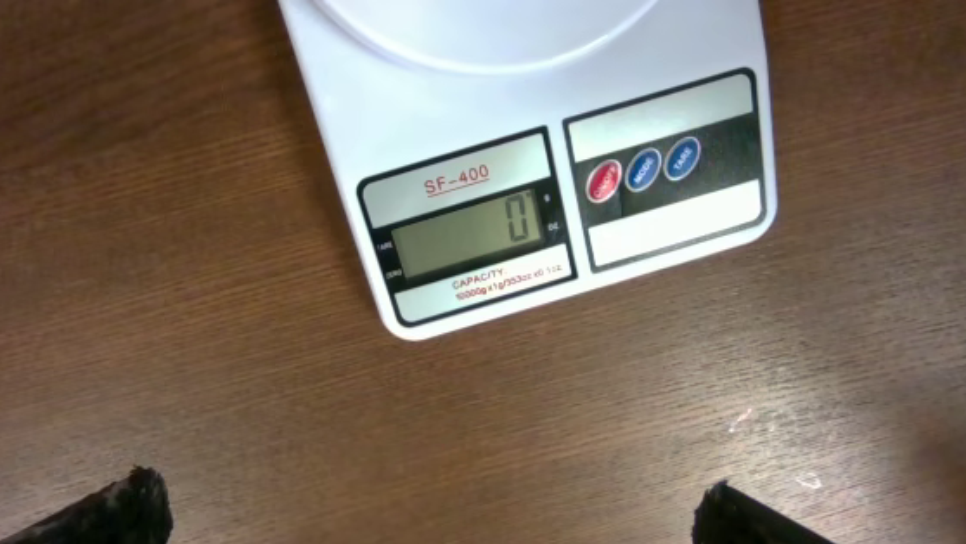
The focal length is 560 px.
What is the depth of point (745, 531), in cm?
8.3
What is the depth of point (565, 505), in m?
0.243
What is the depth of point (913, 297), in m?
0.233
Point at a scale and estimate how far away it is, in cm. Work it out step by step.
Location: (547, 127)
Endpoints: (333, 171), (770, 137)
Apparent span = √((770 − 333)² + (171 − 137)²) = 438 px
Physical span ≈ 15.4 cm
Distance from the camera = focal length × physical span ÷ apparent span = 560 × 15.4 ÷ 438 = 19.7 cm
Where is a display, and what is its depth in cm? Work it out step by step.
Location: (494, 226)
Endpoints: (399, 254), (537, 214)
Apparent span = √((537 − 399)² + (254 − 214)²) = 144 px
Physical span ≈ 5.1 cm
Distance from the camera = focal length × physical span ÷ apparent span = 560 × 5.1 ÷ 144 = 19.8 cm
